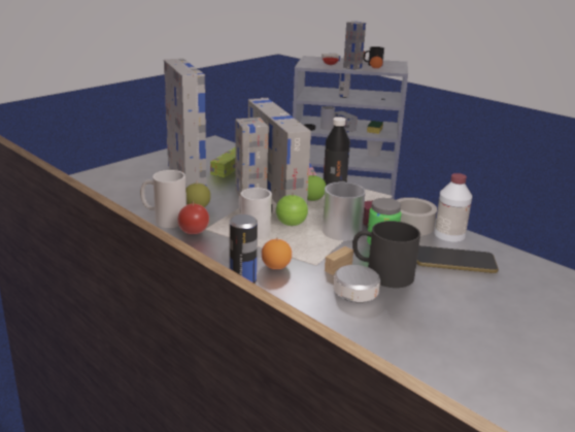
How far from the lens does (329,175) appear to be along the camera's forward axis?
160.2cm

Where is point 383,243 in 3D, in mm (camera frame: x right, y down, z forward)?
(180, 52, 1184)

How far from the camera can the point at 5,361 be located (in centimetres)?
227.6

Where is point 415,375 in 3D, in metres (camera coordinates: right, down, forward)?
(0.198, 0.247, 0.988)

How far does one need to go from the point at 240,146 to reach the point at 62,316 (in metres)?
0.564

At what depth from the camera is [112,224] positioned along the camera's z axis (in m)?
1.059

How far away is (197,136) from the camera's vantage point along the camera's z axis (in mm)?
1532

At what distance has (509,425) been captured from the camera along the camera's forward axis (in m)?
0.904

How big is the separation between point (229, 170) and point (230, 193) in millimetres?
127

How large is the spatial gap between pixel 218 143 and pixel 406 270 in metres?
0.910

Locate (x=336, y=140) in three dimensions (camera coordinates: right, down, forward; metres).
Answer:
(0.122, -0.188, 1.560)

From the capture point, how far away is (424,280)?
4.078 ft

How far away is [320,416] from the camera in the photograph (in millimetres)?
804

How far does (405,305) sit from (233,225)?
348 millimetres

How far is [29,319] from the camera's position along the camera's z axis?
60.00 inches

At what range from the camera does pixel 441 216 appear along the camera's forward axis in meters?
1.389

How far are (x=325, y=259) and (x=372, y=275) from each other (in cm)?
11.0
